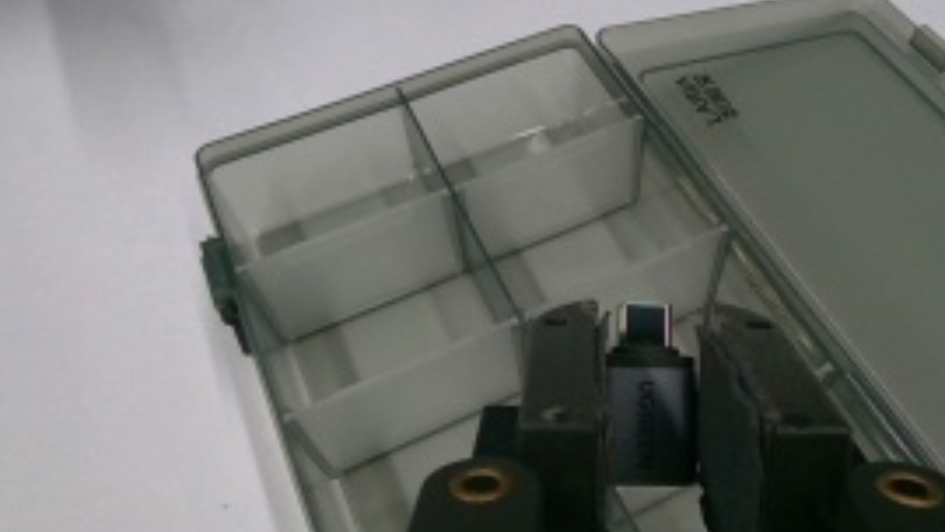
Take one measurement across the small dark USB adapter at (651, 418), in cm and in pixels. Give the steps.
Physical span ≈ 2.2 cm
Edges: (651, 306), (651, 484)
Apparent span = 484 - 306 = 178 px
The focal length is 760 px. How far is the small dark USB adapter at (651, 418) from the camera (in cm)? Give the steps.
Depth = focal length * physical span / apparent span = 760 * 2.2 / 178 = 9.4 cm
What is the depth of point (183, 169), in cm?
28.0
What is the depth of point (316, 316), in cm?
23.4
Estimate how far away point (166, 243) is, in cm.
26.3
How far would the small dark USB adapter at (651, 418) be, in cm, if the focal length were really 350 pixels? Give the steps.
Depth = focal length * physical span / apparent span = 350 * 2.2 / 178 = 4.3 cm
